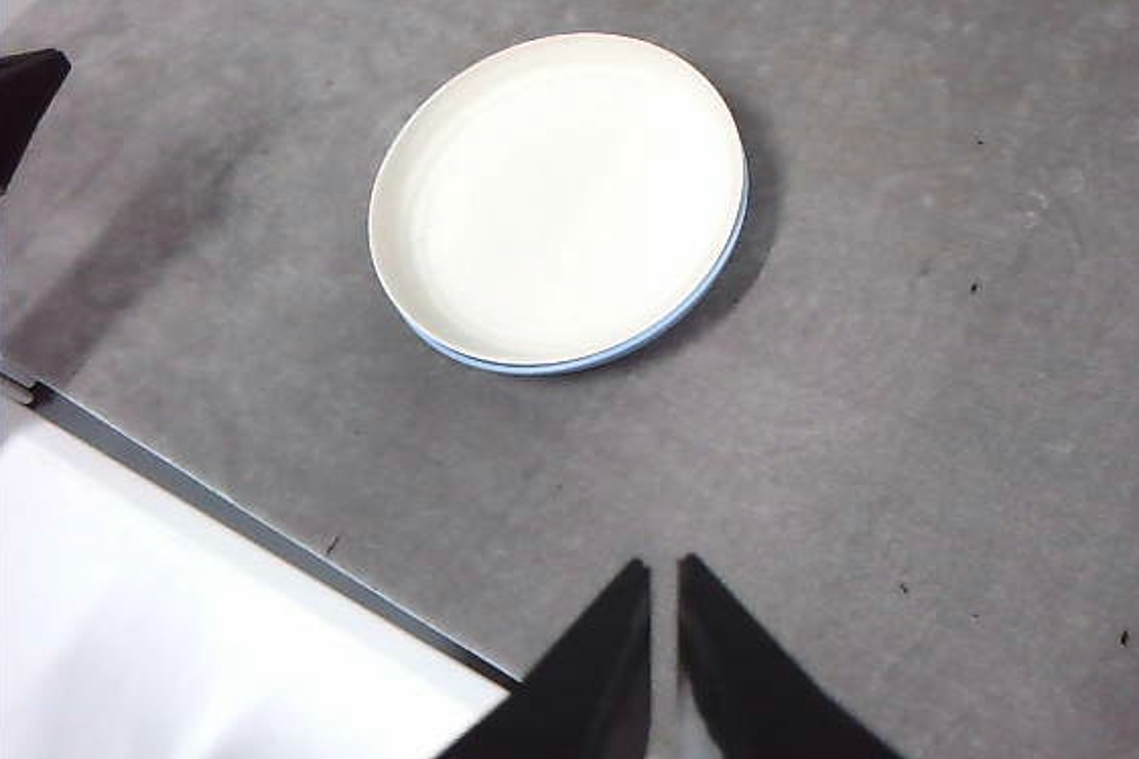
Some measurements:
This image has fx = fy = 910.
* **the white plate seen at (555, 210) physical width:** 20.0 cm
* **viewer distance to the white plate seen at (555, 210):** 50.1 cm
